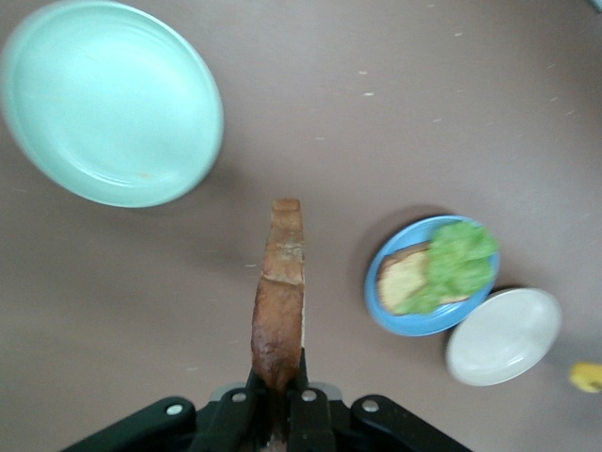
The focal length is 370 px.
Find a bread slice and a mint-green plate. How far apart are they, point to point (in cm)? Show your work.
Bread slice: pixel (402, 272), depth ≈ 49.8 cm
Mint-green plate: pixel (111, 104), depth ≈ 38.0 cm
Difference across the image ≈ 38.6 cm
Depth difference = 49.8 − 38.0 = 11.8 cm
Straight-line distance = √(difference across the image² + depth difference²) = √(38.6² + 11.8²) = 40.4 cm
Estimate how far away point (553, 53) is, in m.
0.431
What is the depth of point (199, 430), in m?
0.102
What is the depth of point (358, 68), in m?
0.410
